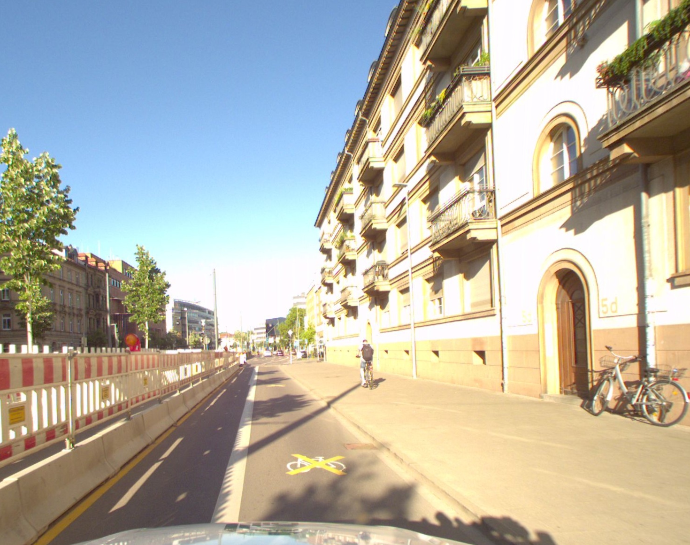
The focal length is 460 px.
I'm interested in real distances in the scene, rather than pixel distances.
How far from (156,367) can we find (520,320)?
9.15 metres

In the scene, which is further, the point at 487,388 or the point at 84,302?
the point at 84,302

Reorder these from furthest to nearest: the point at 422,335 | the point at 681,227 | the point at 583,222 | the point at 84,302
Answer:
the point at 84,302 → the point at 422,335 → the point at 583,222 → the point at 681,227

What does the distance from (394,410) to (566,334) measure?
4.27m

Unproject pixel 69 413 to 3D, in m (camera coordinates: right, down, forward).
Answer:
(-2.98, 1.47, 4.32)

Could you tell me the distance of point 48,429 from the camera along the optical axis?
3.79 metres

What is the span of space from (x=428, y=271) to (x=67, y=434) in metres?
16.2

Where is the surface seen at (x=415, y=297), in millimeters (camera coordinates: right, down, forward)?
(2818, 1166, 20601)

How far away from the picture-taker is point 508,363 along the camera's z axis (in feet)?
42.9

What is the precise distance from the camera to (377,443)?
7.36 metres

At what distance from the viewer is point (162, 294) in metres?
18.7

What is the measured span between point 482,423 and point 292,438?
3441mm

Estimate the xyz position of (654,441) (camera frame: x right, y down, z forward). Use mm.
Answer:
(4094, 2307, 6822)

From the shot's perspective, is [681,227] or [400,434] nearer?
[400,434]

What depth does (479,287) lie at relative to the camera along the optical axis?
15.4m

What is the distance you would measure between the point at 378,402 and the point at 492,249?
5.53m

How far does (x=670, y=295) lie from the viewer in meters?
8.53

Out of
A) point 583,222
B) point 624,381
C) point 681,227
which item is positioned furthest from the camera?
point 583,222

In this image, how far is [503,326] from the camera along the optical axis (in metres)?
13.3

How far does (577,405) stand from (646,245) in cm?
342

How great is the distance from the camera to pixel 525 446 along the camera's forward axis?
6592 millimetres

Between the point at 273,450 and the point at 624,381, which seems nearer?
the point at 273,450

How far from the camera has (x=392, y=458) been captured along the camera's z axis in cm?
643
